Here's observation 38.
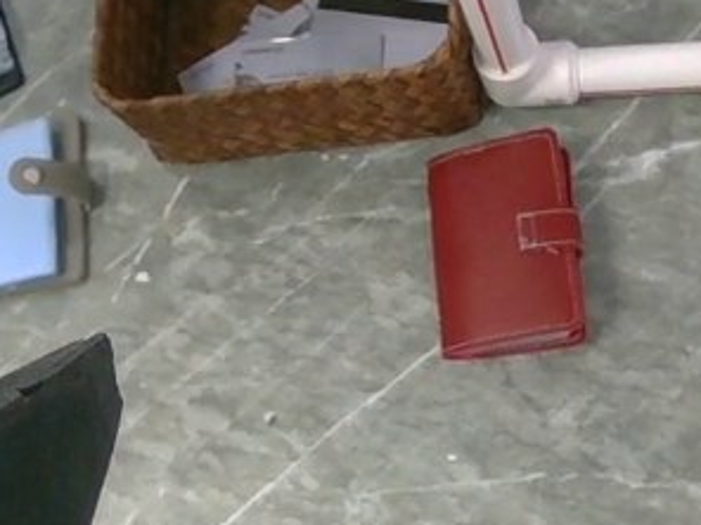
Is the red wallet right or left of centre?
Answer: right
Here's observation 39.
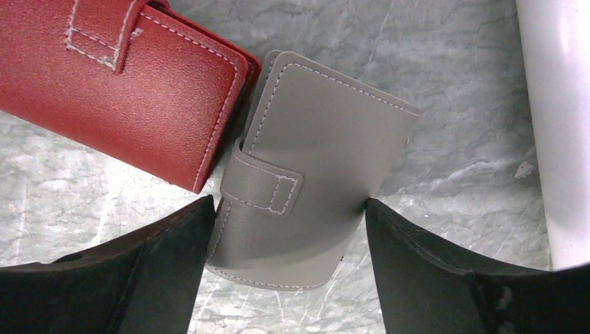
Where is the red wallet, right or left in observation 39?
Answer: left
